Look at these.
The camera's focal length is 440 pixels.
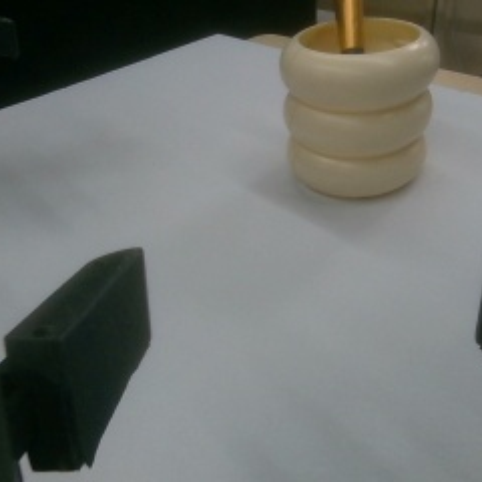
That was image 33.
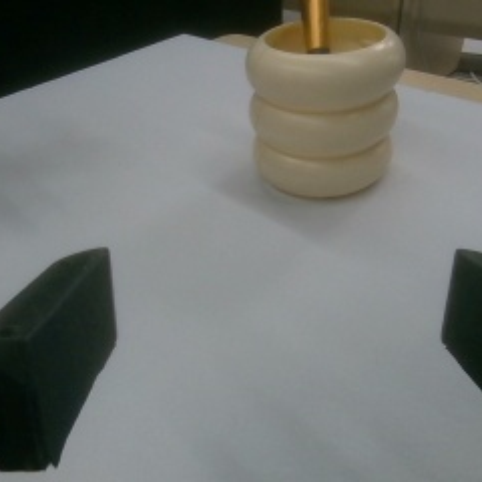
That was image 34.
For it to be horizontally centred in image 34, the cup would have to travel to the left.
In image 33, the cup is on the right.
